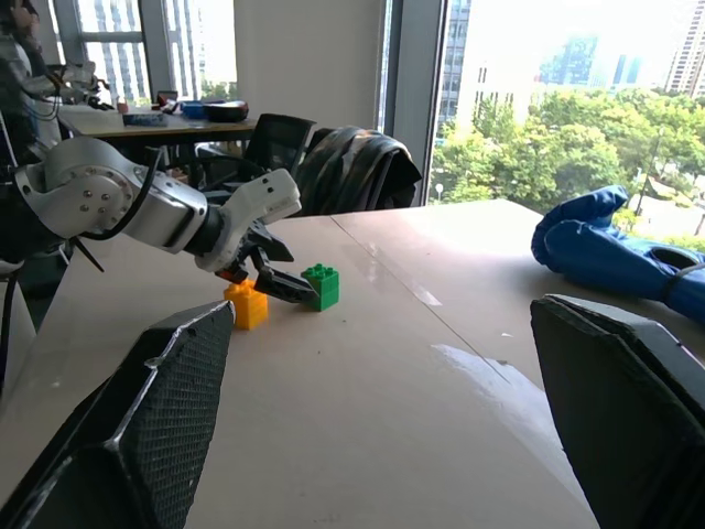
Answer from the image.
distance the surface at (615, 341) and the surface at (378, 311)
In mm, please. Roughly 406 mm.
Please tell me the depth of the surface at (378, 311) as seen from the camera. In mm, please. Roughly 476 mm.
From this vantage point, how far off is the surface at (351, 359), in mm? Roughly 397 mm.
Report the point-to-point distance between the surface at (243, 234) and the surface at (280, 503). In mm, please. Roughly 233 mm.
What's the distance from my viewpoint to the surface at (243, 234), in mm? Roughly 412 mm.
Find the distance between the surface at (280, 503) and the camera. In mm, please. Roughly 266 mm.
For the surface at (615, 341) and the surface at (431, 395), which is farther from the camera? The surface at (431, 395).
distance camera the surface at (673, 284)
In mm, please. Roughly 464 mm.
